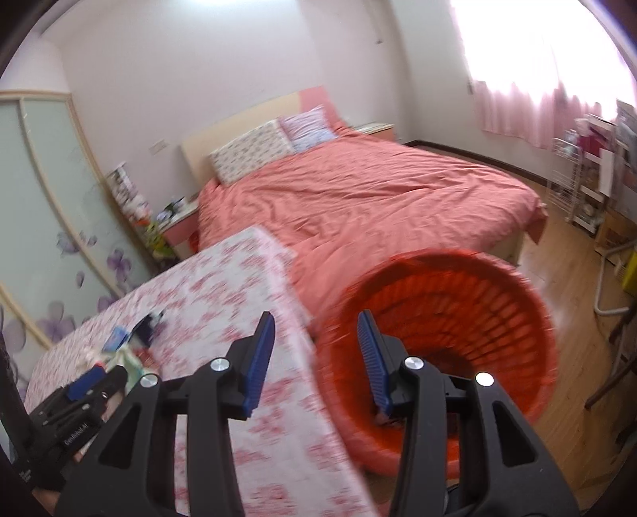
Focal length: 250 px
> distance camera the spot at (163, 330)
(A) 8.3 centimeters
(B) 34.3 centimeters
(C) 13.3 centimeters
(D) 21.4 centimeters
(B)
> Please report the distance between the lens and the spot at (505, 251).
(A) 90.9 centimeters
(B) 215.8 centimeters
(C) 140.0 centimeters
(A)
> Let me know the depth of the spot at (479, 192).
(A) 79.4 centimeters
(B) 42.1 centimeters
(A)
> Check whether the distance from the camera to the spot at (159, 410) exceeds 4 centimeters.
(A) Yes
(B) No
(A)
